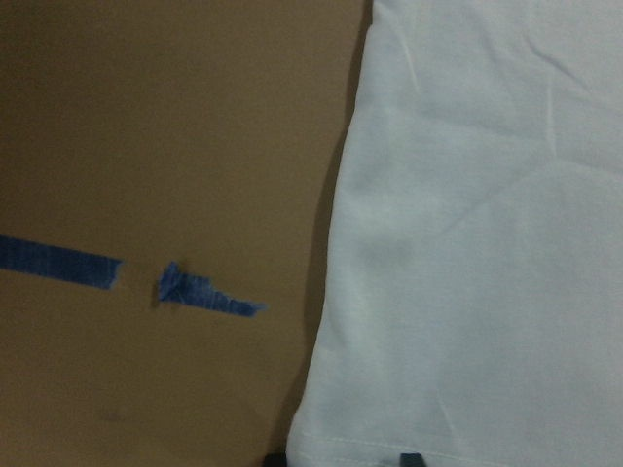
estimated 3D distance, pixel [2, 269] to pixel [18, 415]	47 mm
range to pixel [280, 208]	159 mm
measured depth of pixel [18, 415]	142 mm
pixel [95, 355] depth	147 mm
distance camera to pixel [281, 175]	159 mm
more distant of pixel [458, 340] / pixel [2, 269]	pixel [458, 340]
